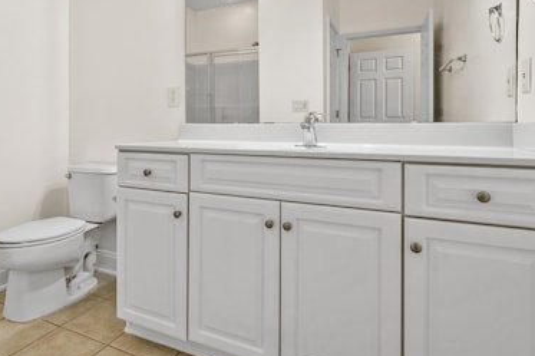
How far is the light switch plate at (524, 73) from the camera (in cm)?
124.5
